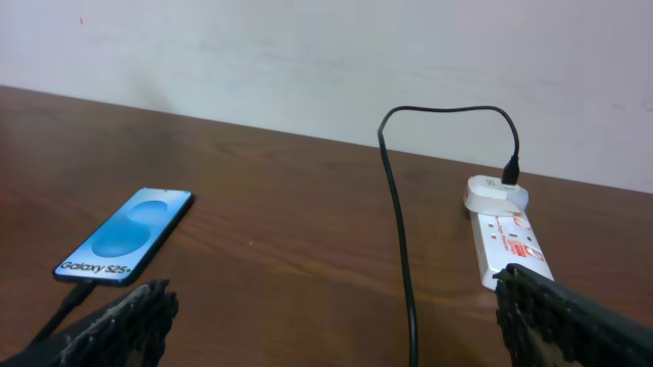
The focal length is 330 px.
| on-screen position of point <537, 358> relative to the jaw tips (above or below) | Below |
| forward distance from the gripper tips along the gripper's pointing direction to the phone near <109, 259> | 7 inches |
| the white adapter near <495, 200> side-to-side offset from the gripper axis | Right: 8 inches |
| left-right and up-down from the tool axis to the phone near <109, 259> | Left: 8 inches; down: 5 inches |
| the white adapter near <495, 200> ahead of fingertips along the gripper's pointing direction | 11 inches |
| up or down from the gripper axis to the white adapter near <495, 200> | Down |
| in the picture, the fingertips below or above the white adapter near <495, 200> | Below |
